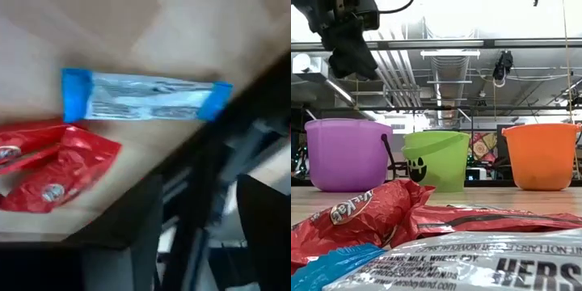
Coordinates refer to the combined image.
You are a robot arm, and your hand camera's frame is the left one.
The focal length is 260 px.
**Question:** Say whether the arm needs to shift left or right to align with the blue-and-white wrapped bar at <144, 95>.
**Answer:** Left.

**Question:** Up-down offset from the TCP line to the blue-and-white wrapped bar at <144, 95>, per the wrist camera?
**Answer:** 2.9 centimetres up.

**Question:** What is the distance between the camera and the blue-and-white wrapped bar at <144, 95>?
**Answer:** About 15.0 centimetres.

